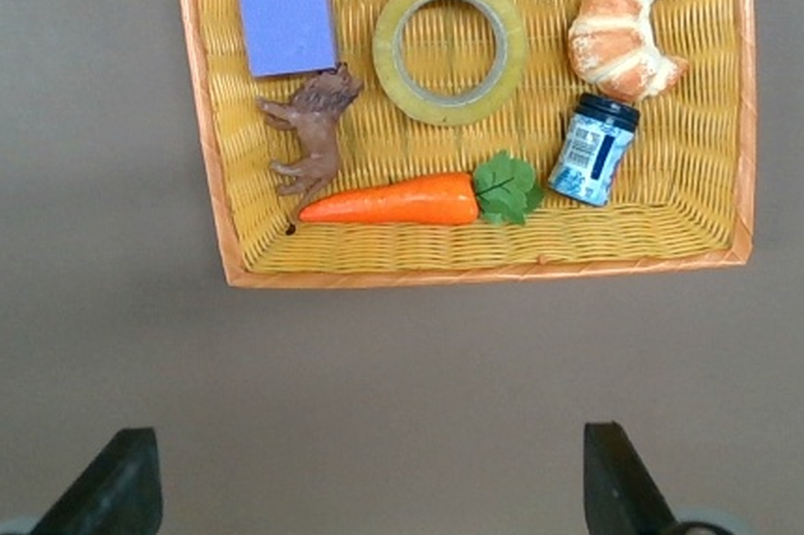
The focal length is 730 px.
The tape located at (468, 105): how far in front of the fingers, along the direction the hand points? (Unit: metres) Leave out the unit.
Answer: 0.375
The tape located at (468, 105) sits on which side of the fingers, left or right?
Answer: right
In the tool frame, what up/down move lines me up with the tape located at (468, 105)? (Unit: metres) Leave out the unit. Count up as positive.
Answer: 0.066
